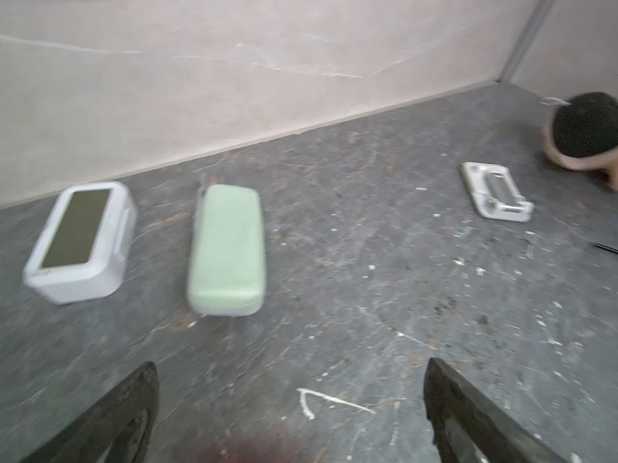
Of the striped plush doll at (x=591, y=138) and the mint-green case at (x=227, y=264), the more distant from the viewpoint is the striped plush doll.
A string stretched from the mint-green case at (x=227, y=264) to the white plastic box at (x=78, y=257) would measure 15.6 centimeters.
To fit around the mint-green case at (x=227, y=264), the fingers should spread 7.8 centimeters.
